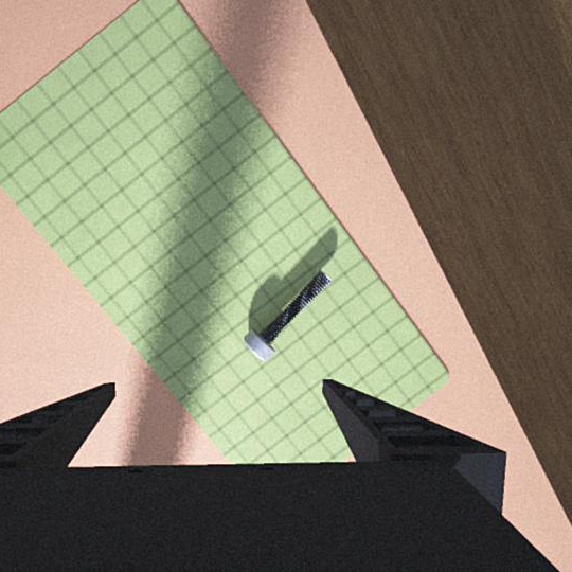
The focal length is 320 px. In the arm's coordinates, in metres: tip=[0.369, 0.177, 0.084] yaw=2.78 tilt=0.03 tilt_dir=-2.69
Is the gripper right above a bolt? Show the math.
Bolt: pixel (276, 326)
Where the gripper would land: (225, 326)
Error right in the image ≈ 0.048 m
Error up in the image ≈ 0.003 m
Image right, in the arm's axes = (cos(yaw), sin(yaw)) = (cos(2.78), sin(2.78)) = (-0.935, 0.354)
Image up, in the arm's axes = (-sin(yaw), cos(yaw)) = (-0.354, -0.935)
Move = error right × image right + error up × image up = 0.048 × (-0.935, 0.354) + 0.003 × (-0.354, -0.935) = (-0.046, 0.014) m
Goal = tip + move = (0.369, 0.177) + (-0.046, 0.014) = (0.323, 0.191) m
Length of the move = √((-0.046)² + 0.014²) = 0.048 m
Lined up (within 0.02 m)? 0.048 ≥ 0.02, so no
